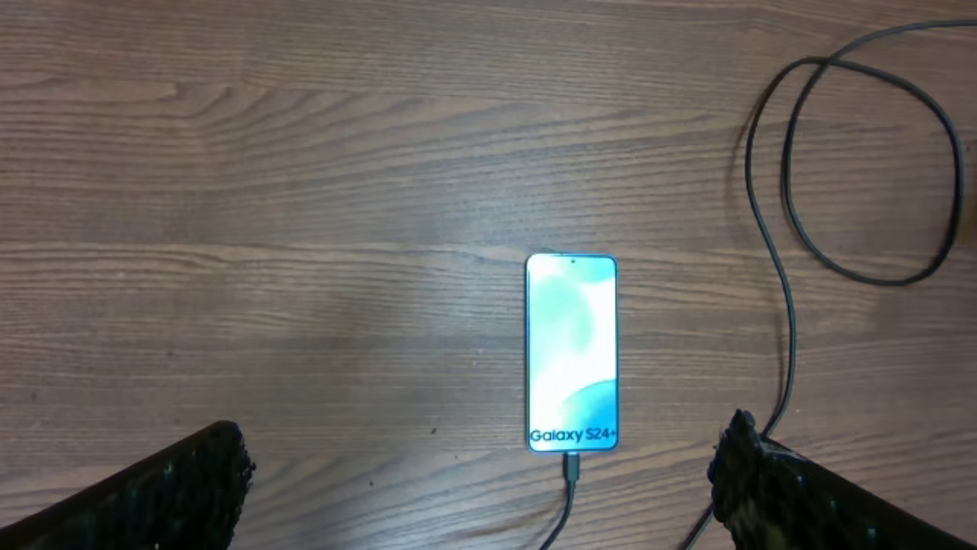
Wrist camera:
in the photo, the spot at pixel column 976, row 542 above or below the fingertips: Below
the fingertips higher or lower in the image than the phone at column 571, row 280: Lower
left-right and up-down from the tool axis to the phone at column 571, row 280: Right: 2.6 inches and down: 4.2 inches
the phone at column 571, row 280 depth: 15.8 inches
